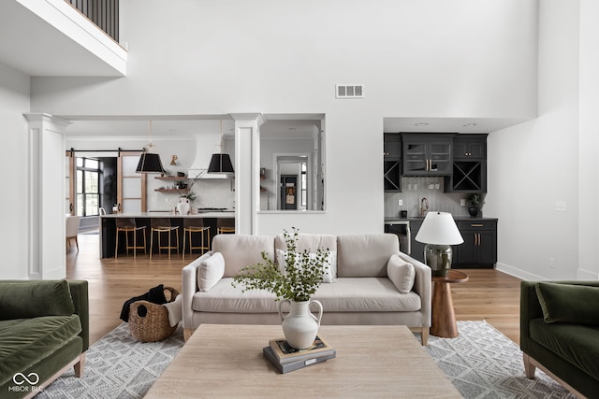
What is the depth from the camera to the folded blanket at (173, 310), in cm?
309.8
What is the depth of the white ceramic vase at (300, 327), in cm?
182.2
